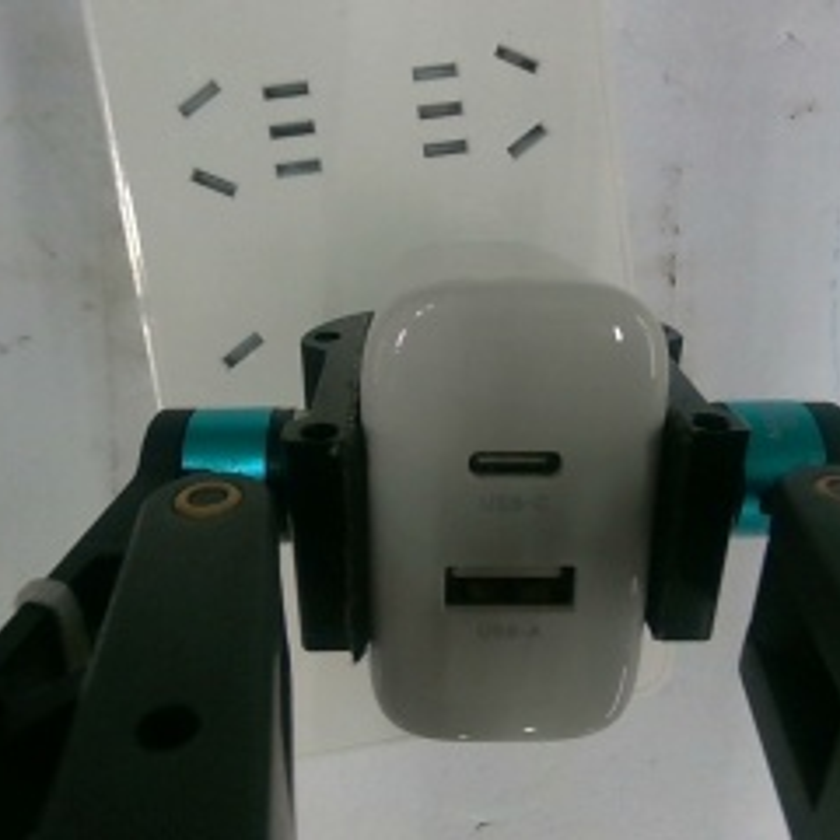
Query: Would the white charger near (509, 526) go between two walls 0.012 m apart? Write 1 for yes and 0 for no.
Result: 0
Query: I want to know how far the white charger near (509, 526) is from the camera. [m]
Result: The camera sees the white charger near (509, 526) at a depth of 0.075 m.
